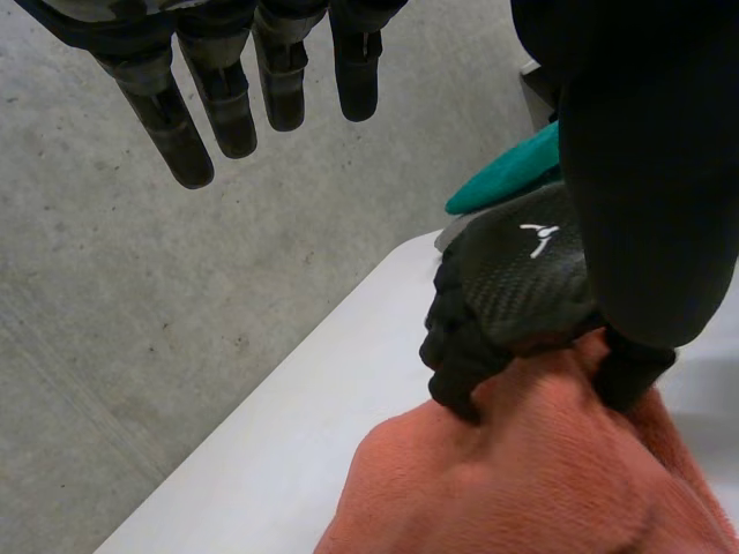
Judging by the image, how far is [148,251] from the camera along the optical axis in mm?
661

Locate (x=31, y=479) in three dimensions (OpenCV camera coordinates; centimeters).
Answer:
(-39.9, 23.4, 53.0)

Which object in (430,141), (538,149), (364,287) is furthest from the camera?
(430,141)

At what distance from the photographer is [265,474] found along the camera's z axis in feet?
1.587

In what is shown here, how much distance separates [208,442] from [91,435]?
149 millimetres

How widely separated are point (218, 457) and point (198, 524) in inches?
4.61

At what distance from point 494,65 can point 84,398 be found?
148.0 cm

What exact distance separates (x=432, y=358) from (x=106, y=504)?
55.7 cm

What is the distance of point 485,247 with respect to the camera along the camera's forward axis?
0.718 feet

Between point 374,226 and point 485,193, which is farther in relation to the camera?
point 374,226

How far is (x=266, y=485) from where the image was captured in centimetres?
46.4

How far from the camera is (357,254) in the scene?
941mm

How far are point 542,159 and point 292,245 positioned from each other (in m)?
0.456

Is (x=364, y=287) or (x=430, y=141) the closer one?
(x=364, y=287)

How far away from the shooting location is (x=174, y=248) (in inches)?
27.08

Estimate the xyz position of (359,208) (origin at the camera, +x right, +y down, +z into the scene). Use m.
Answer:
(-0.023, -0.155, 0.966)

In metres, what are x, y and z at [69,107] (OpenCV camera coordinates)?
(-0.417, -0.241, 0.623)

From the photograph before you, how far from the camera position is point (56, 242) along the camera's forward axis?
1.919 feet

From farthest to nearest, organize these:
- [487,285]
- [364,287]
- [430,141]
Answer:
[430,141], [364,287], [487,285]

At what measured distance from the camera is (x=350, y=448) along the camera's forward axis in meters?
0.440

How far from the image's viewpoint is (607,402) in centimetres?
20.7

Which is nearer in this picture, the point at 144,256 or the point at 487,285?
the point at 487,285

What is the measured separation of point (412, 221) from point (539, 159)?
1.713 feet
